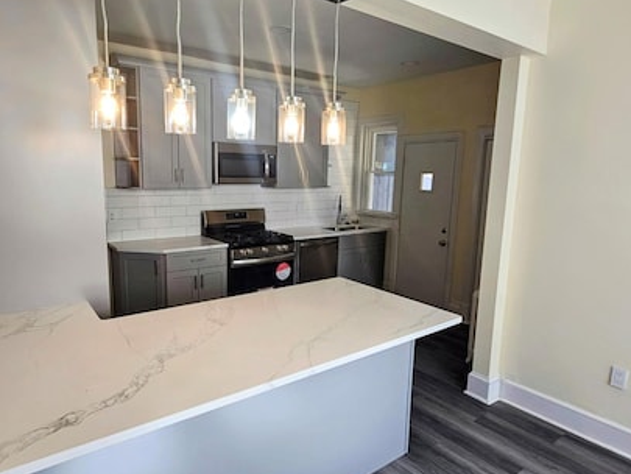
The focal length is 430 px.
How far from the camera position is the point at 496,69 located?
13.4 ft

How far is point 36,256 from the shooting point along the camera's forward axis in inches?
89.2

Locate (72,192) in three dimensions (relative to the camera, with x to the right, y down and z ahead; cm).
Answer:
(-135, -25, 234)

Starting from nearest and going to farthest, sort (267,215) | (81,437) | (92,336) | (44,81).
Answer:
(81,437)
(92,336)
(44,81)
(267,215)

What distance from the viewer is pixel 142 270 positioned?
3.57 meters

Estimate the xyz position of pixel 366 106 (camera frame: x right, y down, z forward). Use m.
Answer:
(0.63, -1.63, 5.47)

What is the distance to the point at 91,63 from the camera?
2293 mm

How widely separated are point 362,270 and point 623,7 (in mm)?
3430

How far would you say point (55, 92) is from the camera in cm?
224

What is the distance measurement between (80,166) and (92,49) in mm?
630

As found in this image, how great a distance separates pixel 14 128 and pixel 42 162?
203 mm

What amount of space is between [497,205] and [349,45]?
1.85 m

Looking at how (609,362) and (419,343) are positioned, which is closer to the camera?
(609,362)

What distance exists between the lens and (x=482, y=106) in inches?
167

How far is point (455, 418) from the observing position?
112 inches

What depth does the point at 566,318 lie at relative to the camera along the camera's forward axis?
8.91 feet

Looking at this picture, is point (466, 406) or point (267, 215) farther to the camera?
point (267, 215)

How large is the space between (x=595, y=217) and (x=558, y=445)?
4.42ft

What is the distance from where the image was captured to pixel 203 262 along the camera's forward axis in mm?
3755

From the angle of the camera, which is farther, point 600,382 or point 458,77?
point 458,77

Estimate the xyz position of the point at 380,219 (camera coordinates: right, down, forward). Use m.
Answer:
(0.80, -0.22, 5.45)

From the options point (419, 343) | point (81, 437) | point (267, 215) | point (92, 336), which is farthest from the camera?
point (267, 215)

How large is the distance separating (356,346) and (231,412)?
21.2 inches
